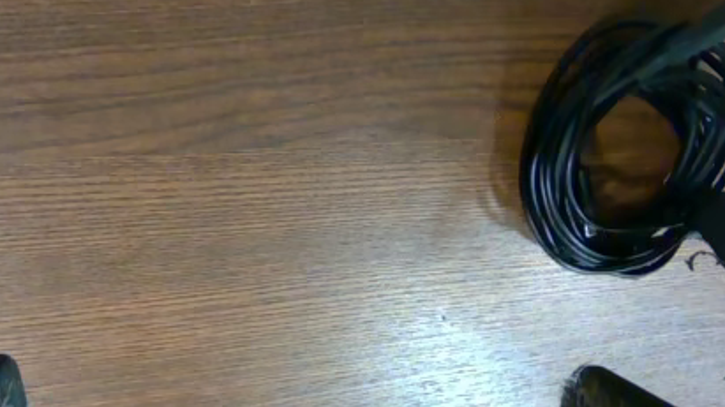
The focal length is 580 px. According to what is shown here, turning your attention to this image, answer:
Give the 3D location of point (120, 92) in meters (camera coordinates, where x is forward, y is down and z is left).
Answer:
(0.177, -0.036, 0.078)

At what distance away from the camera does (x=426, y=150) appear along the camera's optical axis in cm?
22.3

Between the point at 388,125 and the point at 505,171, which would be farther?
the point at 505,171

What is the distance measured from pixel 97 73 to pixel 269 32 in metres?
0.06

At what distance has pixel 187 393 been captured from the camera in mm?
222

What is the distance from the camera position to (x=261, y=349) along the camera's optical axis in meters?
0.23

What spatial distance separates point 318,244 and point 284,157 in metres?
0.04

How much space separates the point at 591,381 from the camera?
0.315ft

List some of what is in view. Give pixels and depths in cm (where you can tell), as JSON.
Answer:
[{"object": "table", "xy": [97, 136], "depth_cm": 17.9}, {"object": "cables", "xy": [625, 155]}]

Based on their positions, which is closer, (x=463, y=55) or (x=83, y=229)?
(x=83, y=229)

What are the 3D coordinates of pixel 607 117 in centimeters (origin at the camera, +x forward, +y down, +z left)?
(24.7, -3.6, -10.1)

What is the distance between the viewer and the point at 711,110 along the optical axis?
0.783 ft

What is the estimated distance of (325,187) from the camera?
8.39 inches

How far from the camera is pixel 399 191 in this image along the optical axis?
225 millimetres

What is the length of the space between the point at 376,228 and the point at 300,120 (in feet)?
0.18

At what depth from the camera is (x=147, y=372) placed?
0.21m

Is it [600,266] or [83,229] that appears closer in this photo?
[83,229]

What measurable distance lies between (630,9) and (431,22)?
0.09 meters
